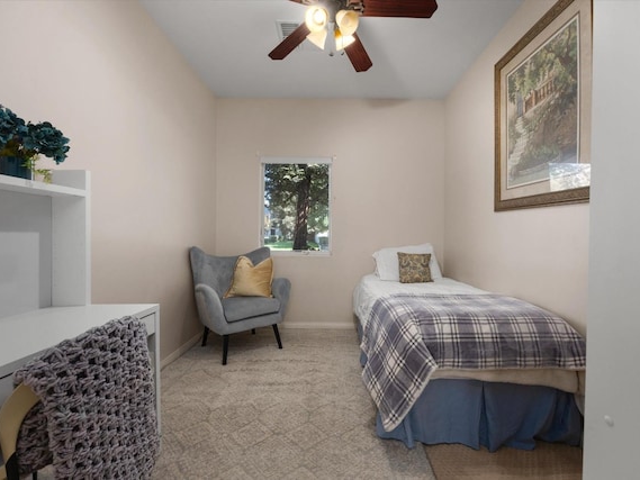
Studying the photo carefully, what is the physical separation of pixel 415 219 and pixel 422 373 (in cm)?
250

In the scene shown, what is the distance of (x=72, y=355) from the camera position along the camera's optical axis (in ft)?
2.46

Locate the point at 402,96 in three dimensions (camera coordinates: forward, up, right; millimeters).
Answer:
(3623, 1684, 968)

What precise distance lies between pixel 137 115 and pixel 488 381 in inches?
109

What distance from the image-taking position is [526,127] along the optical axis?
212cm

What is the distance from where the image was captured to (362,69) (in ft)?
8.26

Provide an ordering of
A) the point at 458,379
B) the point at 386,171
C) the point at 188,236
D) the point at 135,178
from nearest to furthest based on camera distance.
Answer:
the point at 458,379
the point at 135,178
the point at 188,236
the point at 386,171

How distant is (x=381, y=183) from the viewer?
3.73 metres

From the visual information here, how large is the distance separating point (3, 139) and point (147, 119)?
55.1 inches

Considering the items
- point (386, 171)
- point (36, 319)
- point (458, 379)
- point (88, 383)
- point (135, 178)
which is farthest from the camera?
point (386, 171)

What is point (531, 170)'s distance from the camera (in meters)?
2.08

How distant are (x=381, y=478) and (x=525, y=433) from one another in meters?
0.81

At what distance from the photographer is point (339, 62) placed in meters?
2.95

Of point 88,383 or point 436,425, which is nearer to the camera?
point 88,383

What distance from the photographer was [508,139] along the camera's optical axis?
234 centimetres

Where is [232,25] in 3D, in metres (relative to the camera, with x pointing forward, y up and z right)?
(2.48, 1.67, -0.67)

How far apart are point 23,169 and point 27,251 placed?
384 mm

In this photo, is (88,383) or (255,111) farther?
(255,111)

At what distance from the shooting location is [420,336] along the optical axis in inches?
60.8

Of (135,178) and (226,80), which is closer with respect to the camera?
(135,178)

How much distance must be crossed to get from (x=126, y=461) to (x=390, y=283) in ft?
8.33

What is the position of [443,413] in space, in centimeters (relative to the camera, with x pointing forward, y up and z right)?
(161, -90, 65)

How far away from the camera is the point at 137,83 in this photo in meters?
2.29
